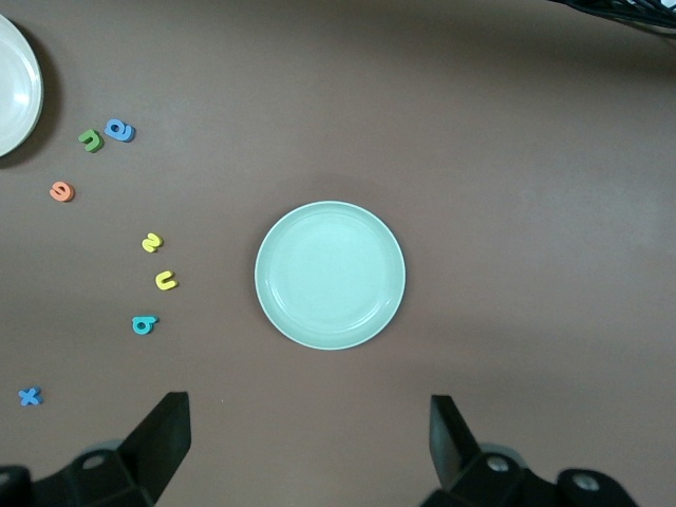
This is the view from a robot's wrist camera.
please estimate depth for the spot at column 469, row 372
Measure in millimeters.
about 579 millimeters
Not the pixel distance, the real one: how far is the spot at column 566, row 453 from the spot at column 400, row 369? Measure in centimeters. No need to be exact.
about 28 centimeters
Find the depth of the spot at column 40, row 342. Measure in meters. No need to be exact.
about 0.58 meters
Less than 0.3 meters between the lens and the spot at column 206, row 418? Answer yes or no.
no
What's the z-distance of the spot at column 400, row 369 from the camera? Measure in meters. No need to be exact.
about 0.58 meters
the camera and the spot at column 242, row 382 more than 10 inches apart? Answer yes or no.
yes
